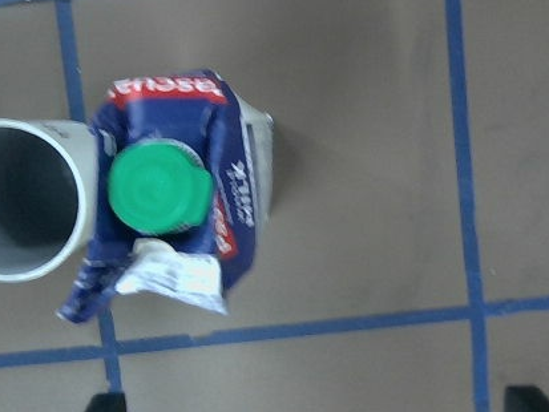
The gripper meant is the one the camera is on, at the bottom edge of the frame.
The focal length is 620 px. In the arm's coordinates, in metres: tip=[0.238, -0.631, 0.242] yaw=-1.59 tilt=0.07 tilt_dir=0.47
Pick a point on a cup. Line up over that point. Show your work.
Cup: at (4, 190)
Where the gripper would land: (298, 251)
Error right in the picture ≈ -0.181 m
Error up in the picture ≈ 0.046 m
Picture right, in the arm's axes = (cos(yaw), sin(yaw)) = (cos(-1.59), sin(-1.59)) = (-0.019, -1.000)
Picture up, in the arm's axes = (-sin(yaw), cos(yaw)) = (1.000, -0.019)
Move = error right × picture right + error up × picture up = -0.181 × (-0.019, -1.000) + 0.046 × (1.000, -0.019) = (0.049, 0.180) m
New position = tip + move = (0.238, -0.631) + (0.049, 0.180) = (0.287, -0.451) m
Distance to move = √(0.049² + 0.180²) = 0.187 m
Lined up before the move (within 0.02 m)? 0.187 ≥ 0.02, so no
